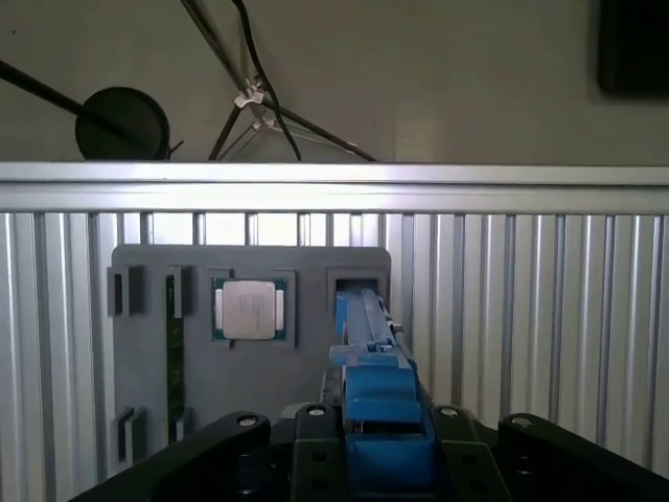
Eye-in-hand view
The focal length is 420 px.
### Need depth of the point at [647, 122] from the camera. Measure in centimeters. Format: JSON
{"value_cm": 116.2}

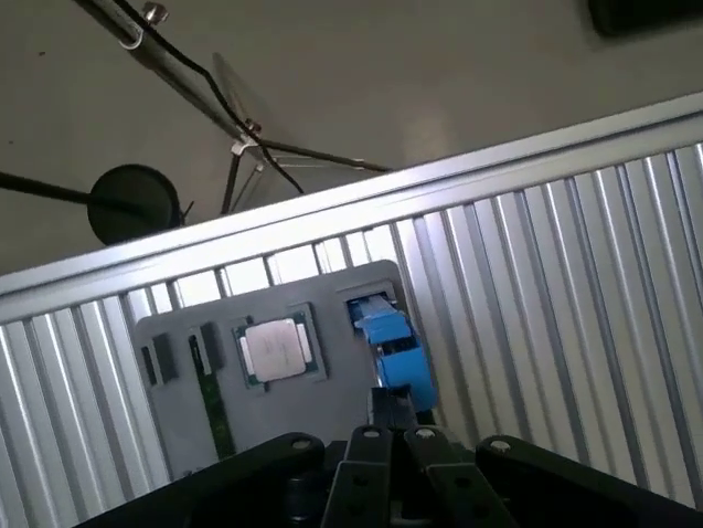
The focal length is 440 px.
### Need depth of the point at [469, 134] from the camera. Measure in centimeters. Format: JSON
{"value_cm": 116.0}

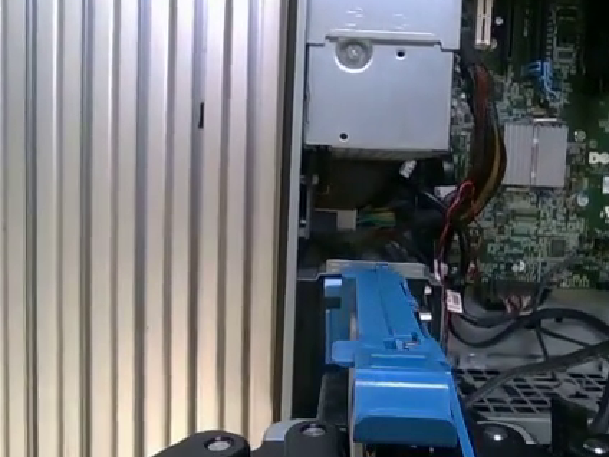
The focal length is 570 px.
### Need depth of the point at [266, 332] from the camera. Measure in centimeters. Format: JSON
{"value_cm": 44.9}

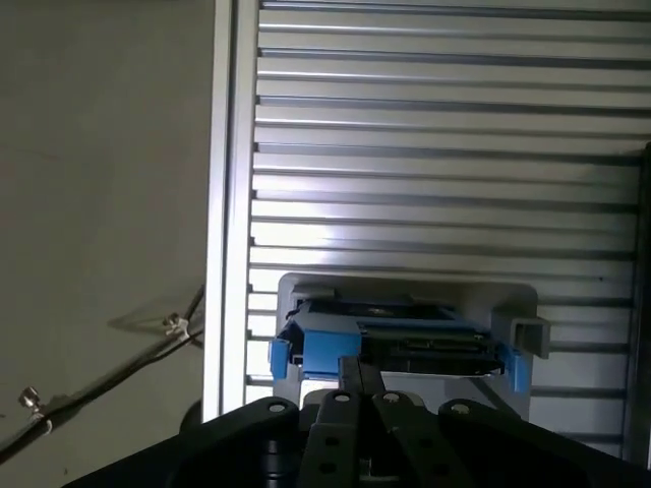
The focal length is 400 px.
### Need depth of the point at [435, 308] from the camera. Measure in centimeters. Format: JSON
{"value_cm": 32.2}

